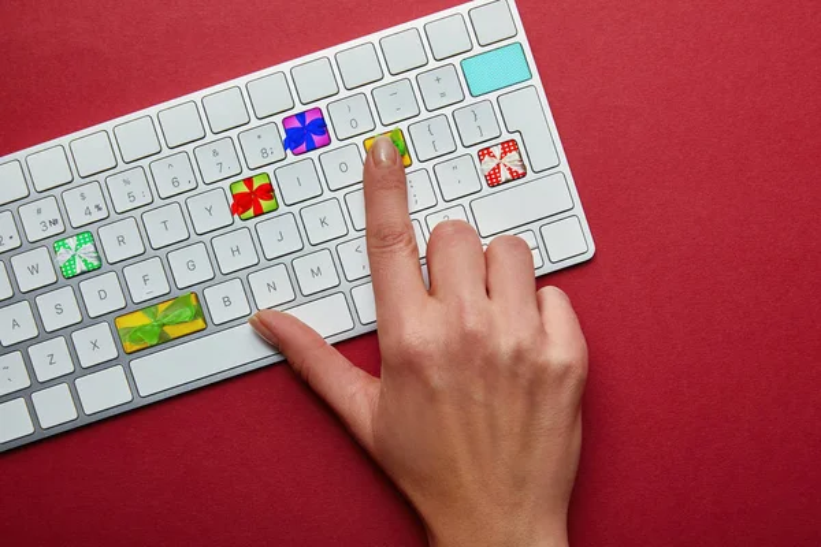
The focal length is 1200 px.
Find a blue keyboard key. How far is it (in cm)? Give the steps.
Location: (496, 70)
Opposite edges: (465, 79), (526, 60)
Span in pixels = sqrt((526 - 465)^2 + (79 - 60)^2) = 64 px
Physical span ≈ 2.6 cm
Distance from the camera = focal length * physical span / span in pixels = 1200 * 2.6 / 64 = 48.8 cm
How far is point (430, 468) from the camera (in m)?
0.48
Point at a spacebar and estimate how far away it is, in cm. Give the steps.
Location: (230, 349)
Opposite edges: (134, 379), (348, 311)
Span in pixels = sqrt((348 - 134)^2 + (379 - 311)^2) = 225 px
Physical span ≈ 9.3 cm
Distance from the camera = focal length * physical span / span in pixels = 1200 * 9.3 / 225 = 49.6 cm
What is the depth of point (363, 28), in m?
0.52
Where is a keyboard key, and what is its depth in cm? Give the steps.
Location: (522, 204)
Opposite edges: (476, 219), (568, 190)
Span in pixels = sqrt((568 - 476)^2 + (219 - 190)^2) = 96 px
Physical span ≈ 4.0 cm
Distance from the camera = focal length * physical span / span in pixels = 1200 * 4.0 / 96 = 50.0 cm
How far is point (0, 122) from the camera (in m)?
0.52
